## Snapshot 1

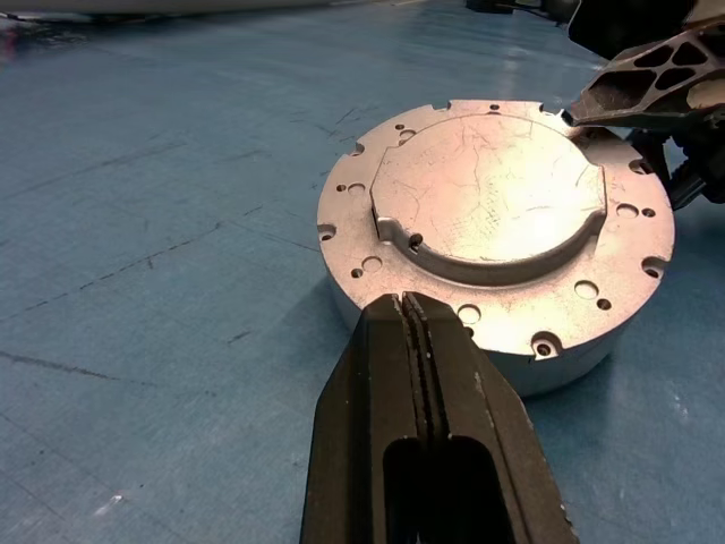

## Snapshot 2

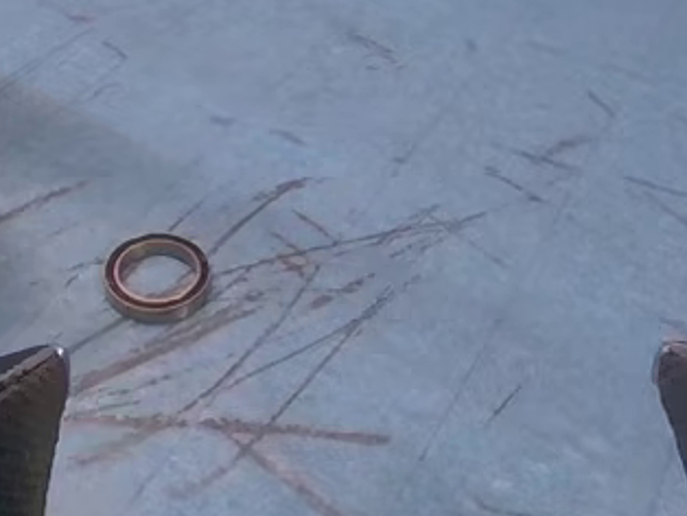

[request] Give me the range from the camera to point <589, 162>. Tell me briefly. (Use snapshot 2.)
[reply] It's 21.5 cm away.
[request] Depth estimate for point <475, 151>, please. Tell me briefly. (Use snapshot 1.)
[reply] 13.4 cm, roughly.
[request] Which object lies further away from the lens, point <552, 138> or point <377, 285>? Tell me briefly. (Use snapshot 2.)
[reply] Point <552, 138>.
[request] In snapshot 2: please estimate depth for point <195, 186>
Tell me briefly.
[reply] I'd estimate 18.9 cm.
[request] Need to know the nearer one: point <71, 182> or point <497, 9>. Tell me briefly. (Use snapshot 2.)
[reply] The closer one is point <71, 182>.
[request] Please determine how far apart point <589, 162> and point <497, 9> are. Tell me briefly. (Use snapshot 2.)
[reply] Around 6.6 cm, point to point.
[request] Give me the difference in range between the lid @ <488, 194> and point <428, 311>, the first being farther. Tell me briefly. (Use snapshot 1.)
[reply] My estimate is 3.1 cm.
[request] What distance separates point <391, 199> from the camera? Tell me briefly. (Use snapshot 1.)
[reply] 12.6 cm from the camera.
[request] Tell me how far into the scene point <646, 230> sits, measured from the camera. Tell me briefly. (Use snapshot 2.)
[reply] Depth: 20.1 cm.
